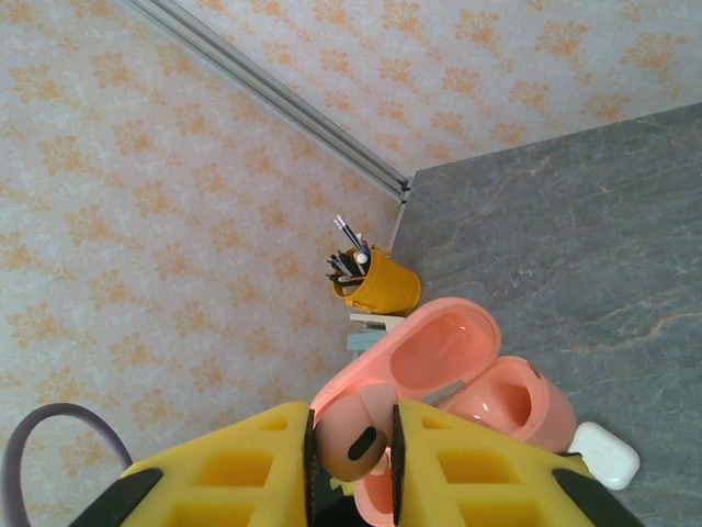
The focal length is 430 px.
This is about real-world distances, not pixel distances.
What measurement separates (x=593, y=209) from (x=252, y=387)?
0.584m

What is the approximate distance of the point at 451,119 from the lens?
676 mm

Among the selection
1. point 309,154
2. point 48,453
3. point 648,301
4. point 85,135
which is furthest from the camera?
point 309,154

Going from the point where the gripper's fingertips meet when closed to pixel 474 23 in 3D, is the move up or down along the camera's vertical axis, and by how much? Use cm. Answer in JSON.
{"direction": "up", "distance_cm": 31.4}

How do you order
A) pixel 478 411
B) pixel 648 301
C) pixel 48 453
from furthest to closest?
pixel 48 453
pixel 648 301
pixel 478 411

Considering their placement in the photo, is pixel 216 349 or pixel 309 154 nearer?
pixel 216 349

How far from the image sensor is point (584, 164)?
57.9cm

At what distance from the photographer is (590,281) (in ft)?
1.661

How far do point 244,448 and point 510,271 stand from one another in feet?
1.892

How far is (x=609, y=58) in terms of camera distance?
1.590ft

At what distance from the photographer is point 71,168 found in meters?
0.575

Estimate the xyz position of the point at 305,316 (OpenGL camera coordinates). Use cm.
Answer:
(-9.2, -10.5, -79.3)

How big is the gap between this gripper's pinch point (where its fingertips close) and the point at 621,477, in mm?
423

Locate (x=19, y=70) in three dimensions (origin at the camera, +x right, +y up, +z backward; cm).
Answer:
(-42.9, 24.1, -54.3)

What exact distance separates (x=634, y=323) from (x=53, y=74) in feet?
2.539

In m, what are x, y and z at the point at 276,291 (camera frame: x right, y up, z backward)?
(-0.138, -0.056, -0.758)

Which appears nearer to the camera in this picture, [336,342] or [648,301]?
[648,301]

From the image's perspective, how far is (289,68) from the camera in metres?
0.696

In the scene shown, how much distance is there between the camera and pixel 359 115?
2.473 ft

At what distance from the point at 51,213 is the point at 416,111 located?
0.545 meters

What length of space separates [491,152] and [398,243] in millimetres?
230

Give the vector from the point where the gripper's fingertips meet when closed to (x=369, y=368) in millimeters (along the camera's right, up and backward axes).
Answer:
(3, 7, -17)

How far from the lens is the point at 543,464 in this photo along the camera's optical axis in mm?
64

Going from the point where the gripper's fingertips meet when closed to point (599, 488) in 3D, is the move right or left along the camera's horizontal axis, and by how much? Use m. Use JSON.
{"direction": "right", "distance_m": 0.033}

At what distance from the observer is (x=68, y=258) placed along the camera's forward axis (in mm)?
570

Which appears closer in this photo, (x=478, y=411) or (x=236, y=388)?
(x=478, y=411)

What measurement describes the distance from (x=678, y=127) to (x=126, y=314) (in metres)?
0.757
